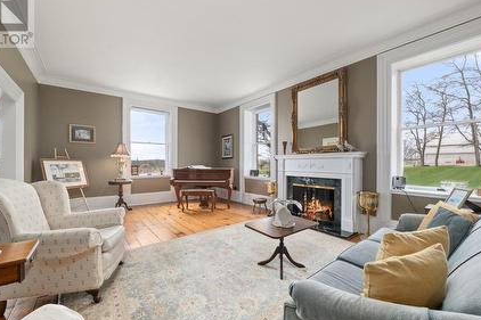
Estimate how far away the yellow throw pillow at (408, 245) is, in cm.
112.0
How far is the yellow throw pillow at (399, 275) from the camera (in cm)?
82.6
